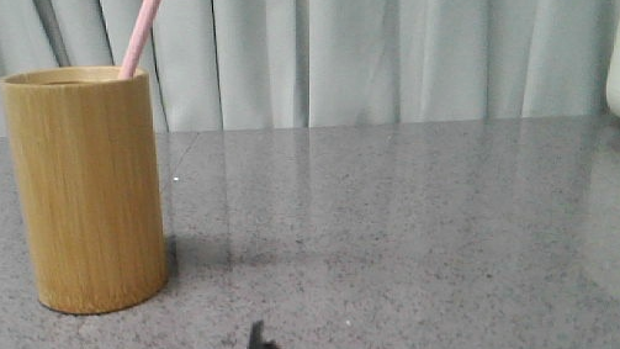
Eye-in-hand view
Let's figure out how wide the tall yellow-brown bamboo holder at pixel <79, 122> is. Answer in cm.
roughly 8 cm
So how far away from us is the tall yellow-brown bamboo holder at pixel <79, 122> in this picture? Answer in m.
roughly 0.31 m
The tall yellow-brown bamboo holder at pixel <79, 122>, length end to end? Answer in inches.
roughly 6 in
